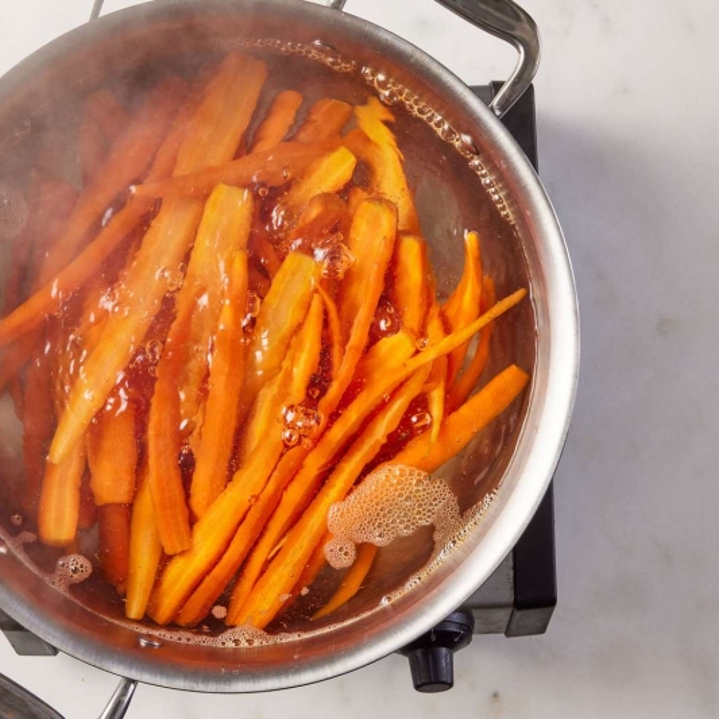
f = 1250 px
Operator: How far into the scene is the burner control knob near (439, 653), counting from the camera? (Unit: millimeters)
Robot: Around 558 millimeters
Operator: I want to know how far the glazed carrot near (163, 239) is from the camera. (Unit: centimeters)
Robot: Around 53.9 centimeters
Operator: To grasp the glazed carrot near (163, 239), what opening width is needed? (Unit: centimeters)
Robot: Around 1.8 centimeters
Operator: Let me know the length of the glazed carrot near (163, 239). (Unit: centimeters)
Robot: Around 19.2 centimeters
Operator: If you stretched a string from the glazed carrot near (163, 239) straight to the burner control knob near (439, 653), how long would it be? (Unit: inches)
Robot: Around 8.7 inches
